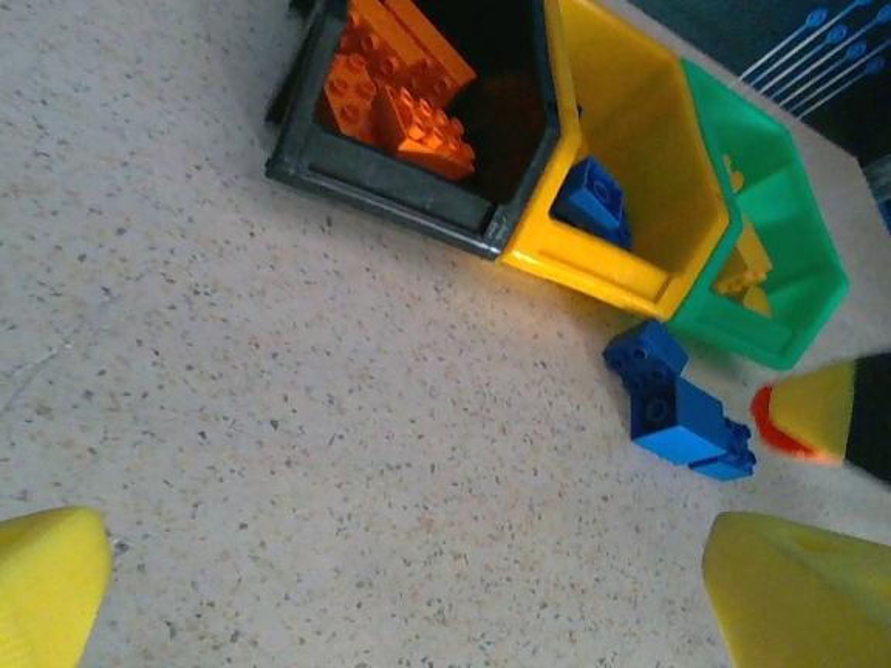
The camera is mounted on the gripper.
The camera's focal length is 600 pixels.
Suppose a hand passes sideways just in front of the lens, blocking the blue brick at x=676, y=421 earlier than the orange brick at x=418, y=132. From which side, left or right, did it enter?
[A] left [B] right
[B] right
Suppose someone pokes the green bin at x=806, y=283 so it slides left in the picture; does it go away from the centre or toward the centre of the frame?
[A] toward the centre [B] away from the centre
[A] toward the centre
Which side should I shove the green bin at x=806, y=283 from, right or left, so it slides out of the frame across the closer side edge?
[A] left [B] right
[A] left
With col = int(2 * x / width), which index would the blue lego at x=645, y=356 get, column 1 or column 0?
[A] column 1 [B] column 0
[A] column 1
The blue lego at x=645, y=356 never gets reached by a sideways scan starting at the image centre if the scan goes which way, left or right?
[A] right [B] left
[B] left
